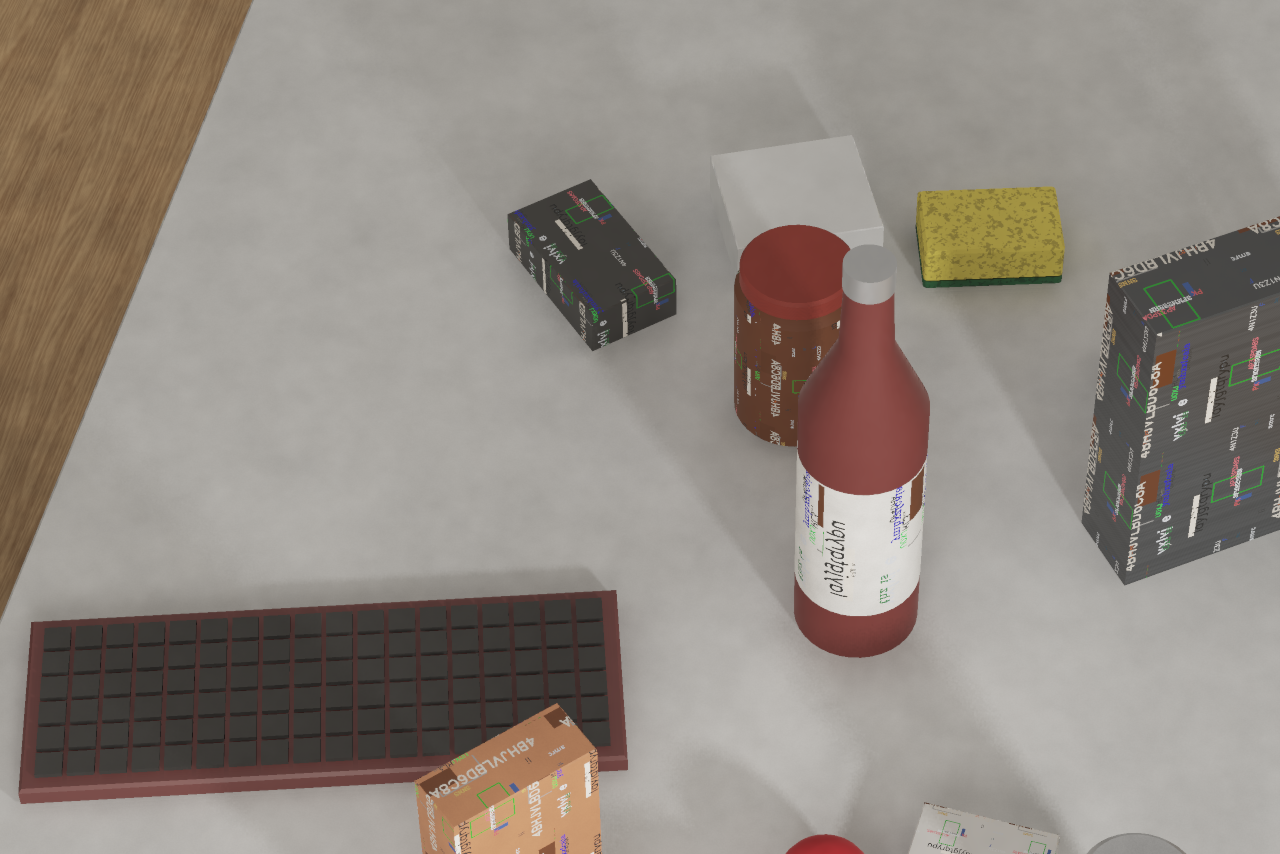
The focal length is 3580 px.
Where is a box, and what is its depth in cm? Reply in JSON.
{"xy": [592, 264], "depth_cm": 235.2}
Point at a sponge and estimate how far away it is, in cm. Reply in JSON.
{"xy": [989, 237], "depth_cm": 236.2}
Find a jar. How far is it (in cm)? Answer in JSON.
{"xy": [783, 323], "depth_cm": 220.1}
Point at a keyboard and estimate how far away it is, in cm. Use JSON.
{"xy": [309, 693], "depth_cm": 213.8}
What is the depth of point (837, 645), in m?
2.165
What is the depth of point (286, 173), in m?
2.464
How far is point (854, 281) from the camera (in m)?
1.966
